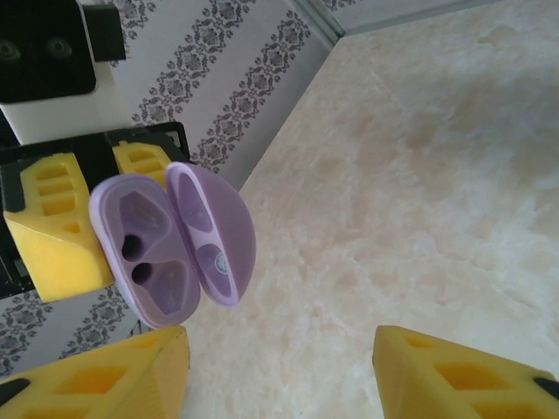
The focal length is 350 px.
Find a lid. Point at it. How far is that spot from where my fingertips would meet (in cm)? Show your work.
Where the fingertips would meet: pixel (282, 342), depth ≈ 9.3 cm
Lid: pixel (213, 231), depth ≈ 9.9 cm
Ahead = object depth - fingertip depth = 9.9 - 9.3 = 0.6 cm
Right of the fingertips ≈ -2.0 cm
Down from the fingertips ≈ -3.0 cm
Straight-line distance = √(ahead² + right² + down²) = √(0.6² + (-2.0)² + (-3.0)²) = 3.7 cm
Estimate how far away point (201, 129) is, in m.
0.710
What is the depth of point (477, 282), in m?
0.283
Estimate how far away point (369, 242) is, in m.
0.390
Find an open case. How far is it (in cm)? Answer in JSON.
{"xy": [148, 254], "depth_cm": 10.0}
